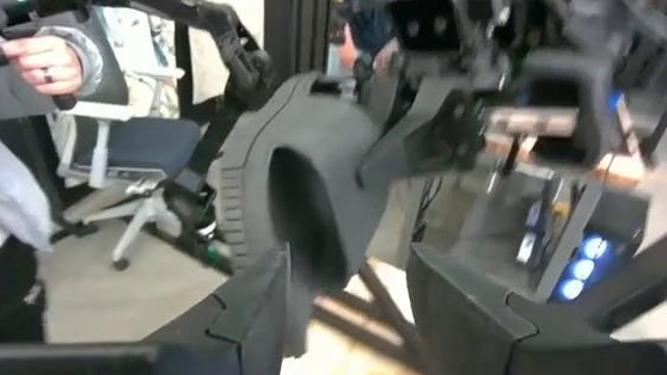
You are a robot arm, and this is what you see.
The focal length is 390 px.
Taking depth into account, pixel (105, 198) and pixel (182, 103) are 0.83 m apart.
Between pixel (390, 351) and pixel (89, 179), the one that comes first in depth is pixel (390, 351).
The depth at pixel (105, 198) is 2.19 m.
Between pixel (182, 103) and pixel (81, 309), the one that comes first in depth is pixel (81, 309).
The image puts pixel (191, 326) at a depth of 0.06 m.
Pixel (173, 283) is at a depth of 1.75 m.
